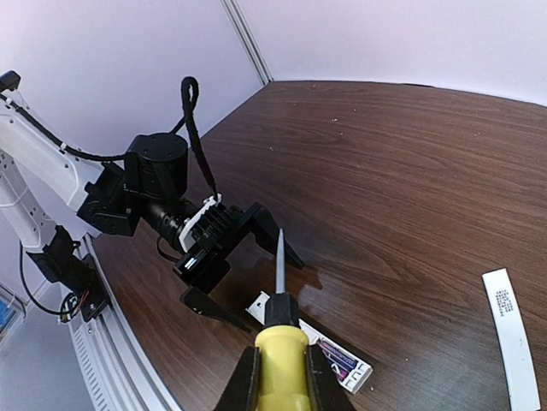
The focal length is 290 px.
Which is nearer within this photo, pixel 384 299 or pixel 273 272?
pixel 384 299

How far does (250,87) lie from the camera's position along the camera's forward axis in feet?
2.978

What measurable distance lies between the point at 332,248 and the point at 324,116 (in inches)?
13.27

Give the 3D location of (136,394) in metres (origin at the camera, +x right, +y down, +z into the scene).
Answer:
(-0.187, 0.252, 0.295)

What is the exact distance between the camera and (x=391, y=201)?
0.367 meters

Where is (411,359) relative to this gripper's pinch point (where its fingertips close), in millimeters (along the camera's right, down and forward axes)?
(125, 92, 135)

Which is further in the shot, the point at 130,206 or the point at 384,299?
the point at 130,206

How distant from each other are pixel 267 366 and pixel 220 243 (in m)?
0.227

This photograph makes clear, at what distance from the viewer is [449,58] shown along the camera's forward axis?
0.484 metres

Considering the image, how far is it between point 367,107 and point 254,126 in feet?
0.892

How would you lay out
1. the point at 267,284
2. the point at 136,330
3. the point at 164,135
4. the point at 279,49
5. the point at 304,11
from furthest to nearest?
the point at 279,49 → the point at 304,11 → the point at 136,330 → the point at 267,284 → the point at 164,135

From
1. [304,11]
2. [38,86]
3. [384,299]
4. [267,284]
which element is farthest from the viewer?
[304,11]

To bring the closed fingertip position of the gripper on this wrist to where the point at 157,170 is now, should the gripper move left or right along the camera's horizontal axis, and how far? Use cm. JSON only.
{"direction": "left", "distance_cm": 12.4}

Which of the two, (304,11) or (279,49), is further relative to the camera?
(279,49)

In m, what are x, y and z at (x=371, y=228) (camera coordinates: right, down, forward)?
(0.118, 0.031, 0.352)

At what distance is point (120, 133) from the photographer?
65.9cm

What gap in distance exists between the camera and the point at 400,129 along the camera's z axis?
0.466m

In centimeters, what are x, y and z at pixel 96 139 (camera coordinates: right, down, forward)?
(-45.3, -16.1, 61.6)

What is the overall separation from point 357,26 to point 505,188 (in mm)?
497

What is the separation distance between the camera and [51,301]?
0.513m

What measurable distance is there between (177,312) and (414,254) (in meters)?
0.320

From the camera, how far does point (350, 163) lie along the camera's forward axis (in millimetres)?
451

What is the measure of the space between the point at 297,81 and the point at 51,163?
0.681m

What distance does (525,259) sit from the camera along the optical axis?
234 mm

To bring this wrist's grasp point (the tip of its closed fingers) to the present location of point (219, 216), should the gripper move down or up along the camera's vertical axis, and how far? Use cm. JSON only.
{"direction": "up", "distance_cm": 4.4}

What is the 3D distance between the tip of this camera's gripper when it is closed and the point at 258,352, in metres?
0.014

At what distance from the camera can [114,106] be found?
0.627 m
